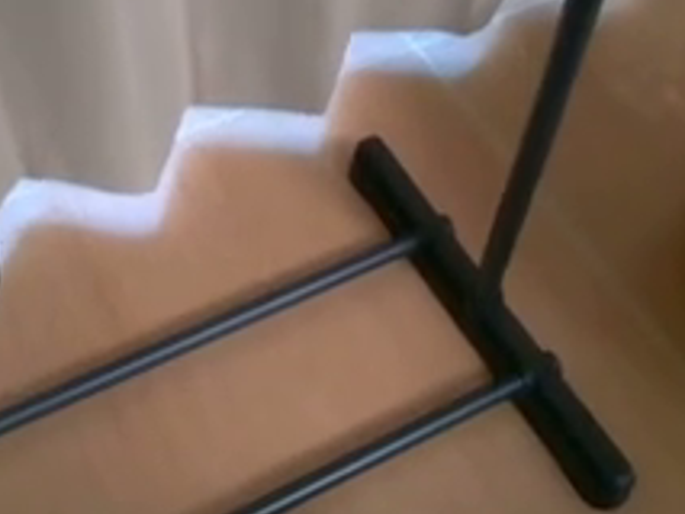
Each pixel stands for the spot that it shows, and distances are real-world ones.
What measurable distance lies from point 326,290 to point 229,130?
0.692 ft

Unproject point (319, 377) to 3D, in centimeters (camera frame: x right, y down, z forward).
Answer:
(-2.1, 10.3, 90.3)

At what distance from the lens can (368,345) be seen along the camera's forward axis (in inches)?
36.48

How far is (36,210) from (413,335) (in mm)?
369

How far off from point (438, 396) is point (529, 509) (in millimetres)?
120

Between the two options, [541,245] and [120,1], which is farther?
[541,245]

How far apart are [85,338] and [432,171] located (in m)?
0.375

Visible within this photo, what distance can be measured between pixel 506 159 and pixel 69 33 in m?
0.456

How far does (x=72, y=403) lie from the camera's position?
0.867 m

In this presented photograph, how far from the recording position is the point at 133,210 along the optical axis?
99.9 centimetres

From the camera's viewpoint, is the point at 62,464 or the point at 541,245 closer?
the point at 62,464

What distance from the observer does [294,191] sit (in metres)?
1.028

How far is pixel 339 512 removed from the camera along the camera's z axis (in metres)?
0.832

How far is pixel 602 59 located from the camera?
1164mm

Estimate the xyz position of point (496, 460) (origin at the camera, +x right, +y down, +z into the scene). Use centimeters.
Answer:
(12.5, 16.8, 87.0)

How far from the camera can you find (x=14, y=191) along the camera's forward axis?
3.230 ft

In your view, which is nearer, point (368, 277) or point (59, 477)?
point (59, 477)

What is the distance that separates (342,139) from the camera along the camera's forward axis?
1.065 meters

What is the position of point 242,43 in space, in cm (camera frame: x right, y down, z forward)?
(-9.2, -19.4, 96.5)

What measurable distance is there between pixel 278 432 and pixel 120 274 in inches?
8.43

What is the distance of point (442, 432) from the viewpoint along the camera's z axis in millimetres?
868
